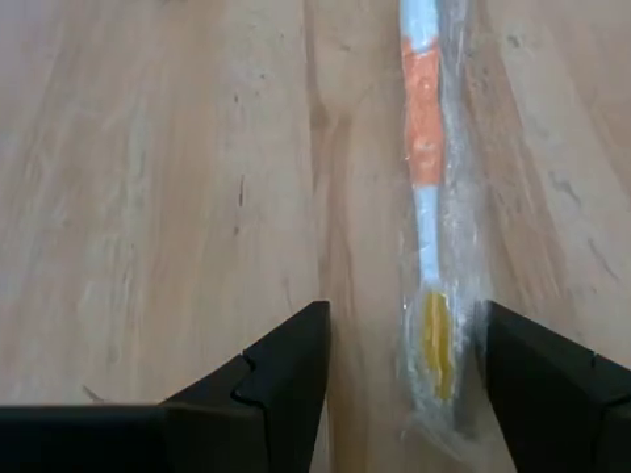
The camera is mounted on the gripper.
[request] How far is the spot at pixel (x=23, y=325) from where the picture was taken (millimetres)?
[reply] 121 mm
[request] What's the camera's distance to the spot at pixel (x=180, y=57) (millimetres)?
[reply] 164 mm
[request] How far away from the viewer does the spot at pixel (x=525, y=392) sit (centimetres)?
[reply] 7.5 cm
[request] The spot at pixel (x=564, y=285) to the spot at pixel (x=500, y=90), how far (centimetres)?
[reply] 7.3 cm
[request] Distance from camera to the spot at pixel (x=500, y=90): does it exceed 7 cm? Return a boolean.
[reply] True
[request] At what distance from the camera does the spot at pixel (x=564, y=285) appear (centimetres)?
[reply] 10.9 cm
